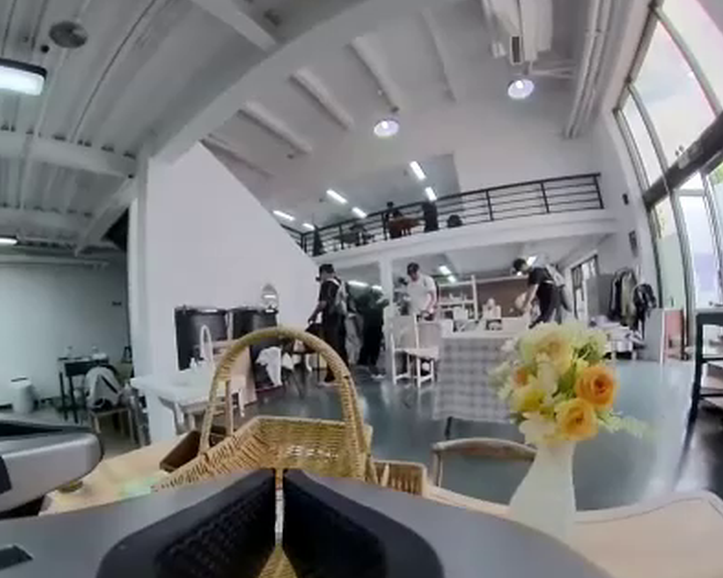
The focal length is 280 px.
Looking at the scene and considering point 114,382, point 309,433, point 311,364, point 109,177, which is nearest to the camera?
point 309,433

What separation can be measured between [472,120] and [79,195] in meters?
6.684

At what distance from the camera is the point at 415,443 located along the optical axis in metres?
1.731

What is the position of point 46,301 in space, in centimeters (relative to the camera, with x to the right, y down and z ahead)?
(-469.4, -1.8, 255.2)

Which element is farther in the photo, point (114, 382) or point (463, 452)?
point (114, 382)

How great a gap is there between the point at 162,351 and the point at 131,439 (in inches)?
46.26

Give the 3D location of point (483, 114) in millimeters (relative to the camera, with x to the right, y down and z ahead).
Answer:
(2550, -3471, 5328)

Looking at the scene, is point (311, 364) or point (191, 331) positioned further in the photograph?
point (311, 364)

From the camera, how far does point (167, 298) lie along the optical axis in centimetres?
188.8

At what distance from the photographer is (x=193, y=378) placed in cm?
147.6

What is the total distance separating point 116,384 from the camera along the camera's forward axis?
1.841 m

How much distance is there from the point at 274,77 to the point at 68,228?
3424 mm

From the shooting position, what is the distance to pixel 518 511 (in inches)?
12.13

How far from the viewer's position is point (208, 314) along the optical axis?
92.98 inches

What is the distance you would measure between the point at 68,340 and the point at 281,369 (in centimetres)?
368.7

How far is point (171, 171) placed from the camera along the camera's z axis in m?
2.058

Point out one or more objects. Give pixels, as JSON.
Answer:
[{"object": "basket", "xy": [281, 411]}]

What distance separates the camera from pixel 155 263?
1.818 metres
